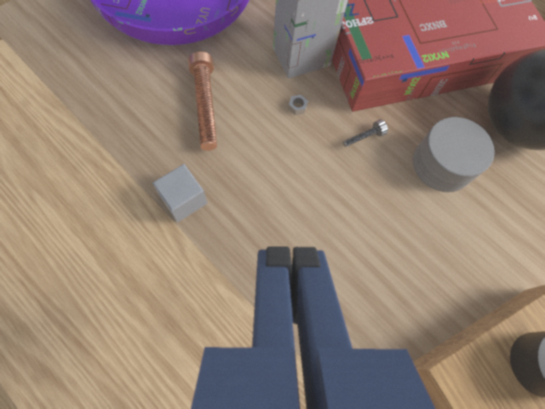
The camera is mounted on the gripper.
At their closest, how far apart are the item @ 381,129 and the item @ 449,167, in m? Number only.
0.024
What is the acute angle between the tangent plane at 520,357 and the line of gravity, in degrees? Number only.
0
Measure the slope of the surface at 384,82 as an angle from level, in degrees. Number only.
90
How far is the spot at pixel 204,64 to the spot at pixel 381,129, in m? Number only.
0.139
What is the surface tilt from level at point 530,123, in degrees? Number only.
76
